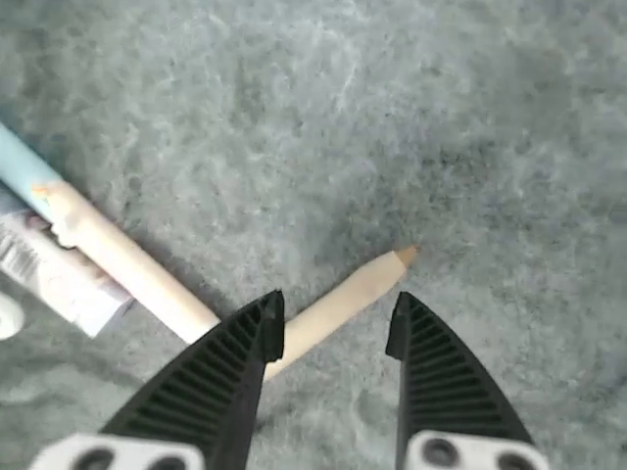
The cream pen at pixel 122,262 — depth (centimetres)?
I'd say 14.2 cm.
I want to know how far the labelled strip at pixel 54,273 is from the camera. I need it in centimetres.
Approximately 14.0 cm.
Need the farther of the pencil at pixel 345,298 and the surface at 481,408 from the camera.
The pencil at pixel 345,298 is further.
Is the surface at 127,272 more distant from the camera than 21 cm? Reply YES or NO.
NO
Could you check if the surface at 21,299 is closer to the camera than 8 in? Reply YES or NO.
YES
